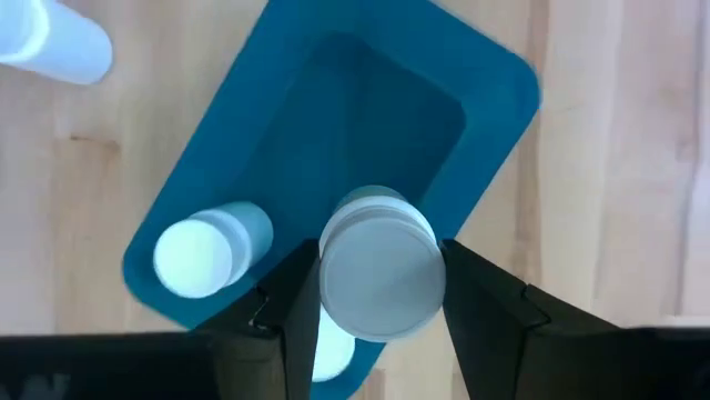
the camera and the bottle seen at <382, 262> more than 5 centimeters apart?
Yes
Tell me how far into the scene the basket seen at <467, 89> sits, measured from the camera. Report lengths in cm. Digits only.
21
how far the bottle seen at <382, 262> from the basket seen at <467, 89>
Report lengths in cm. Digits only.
15
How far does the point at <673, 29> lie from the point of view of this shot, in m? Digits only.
0.22
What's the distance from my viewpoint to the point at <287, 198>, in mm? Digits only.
228
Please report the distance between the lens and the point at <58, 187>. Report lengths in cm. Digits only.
23
